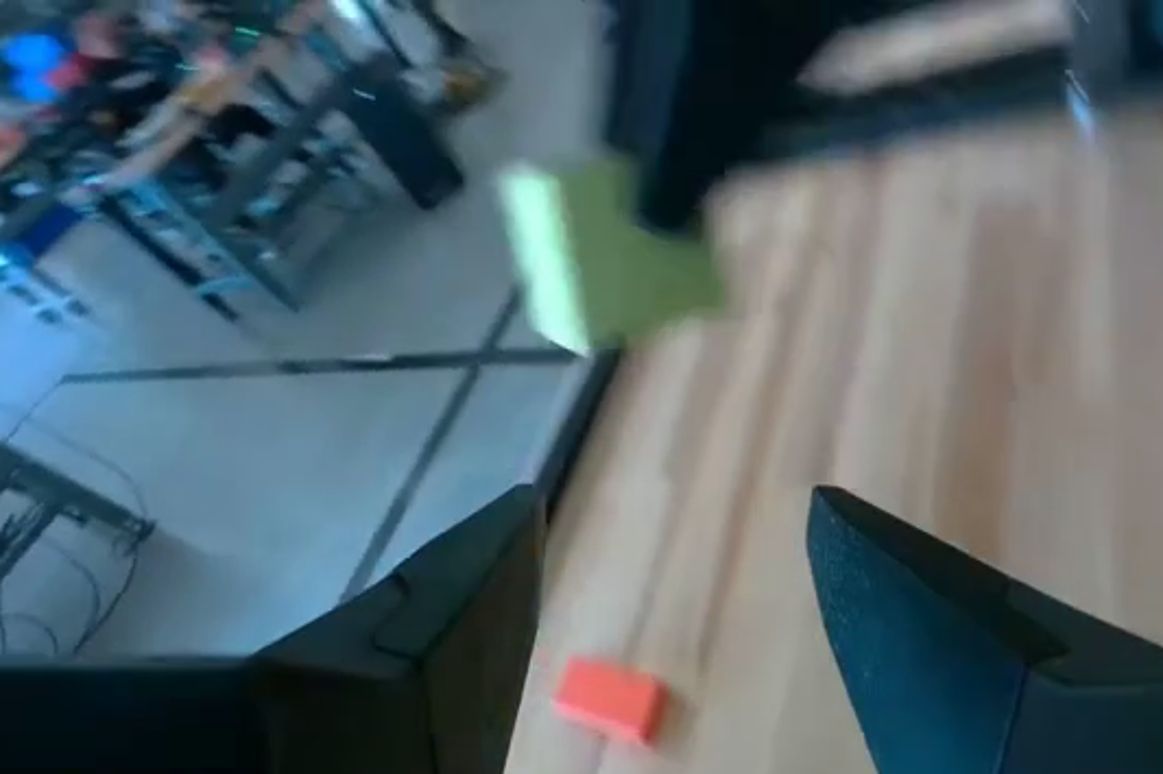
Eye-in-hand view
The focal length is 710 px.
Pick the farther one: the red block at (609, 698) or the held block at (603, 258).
Farther: the red block
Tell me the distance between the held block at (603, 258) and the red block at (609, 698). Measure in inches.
Estimated: 12 inches.
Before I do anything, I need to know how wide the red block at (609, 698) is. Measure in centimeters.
It measures about 3 centimeters.
